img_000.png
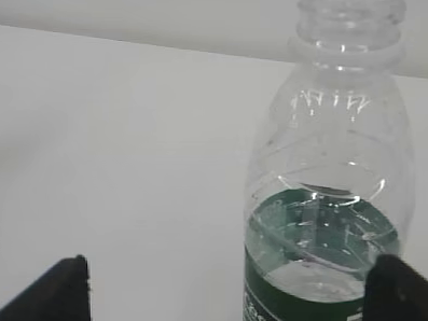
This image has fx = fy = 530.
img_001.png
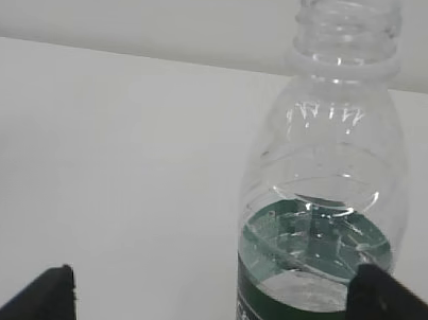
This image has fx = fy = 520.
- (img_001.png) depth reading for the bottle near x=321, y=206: 16.6cm
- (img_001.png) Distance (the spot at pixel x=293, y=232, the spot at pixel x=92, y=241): 18.5cm
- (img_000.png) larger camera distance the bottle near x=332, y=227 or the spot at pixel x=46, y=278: the bottle near x=332, y=227
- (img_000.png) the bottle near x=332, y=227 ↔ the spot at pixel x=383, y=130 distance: 26.0cm
